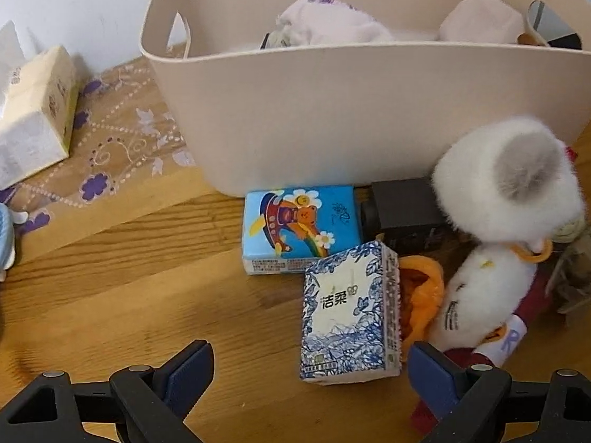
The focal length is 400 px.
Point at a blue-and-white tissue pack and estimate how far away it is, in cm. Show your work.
Pixel: (352, 289)
Edges: (348, 249), (350, 382)
Span in pixels = sqrt((350 - 348)^2 + (382 - 249)^2) = 133 px
Physical span: about 6.5 cm
Depth = focal length * physical span / span in pixels = 400 * 6.5 / 133 = 19.5 cm
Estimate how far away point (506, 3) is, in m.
0.27
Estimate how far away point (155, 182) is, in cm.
26.9
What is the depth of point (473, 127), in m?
0.19
